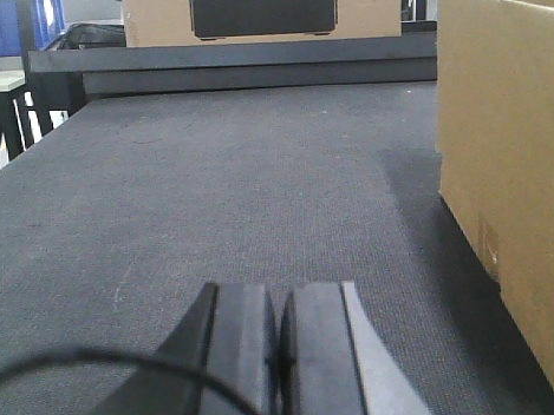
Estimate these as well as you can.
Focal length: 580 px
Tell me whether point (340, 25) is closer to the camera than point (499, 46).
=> no
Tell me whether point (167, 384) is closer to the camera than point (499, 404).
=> yes
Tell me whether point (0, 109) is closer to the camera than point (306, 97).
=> no
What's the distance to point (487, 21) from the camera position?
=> 35.3 centimeters
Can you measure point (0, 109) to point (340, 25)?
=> 92.3 centimeters
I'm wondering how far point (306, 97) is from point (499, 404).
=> 68.1 centimeters
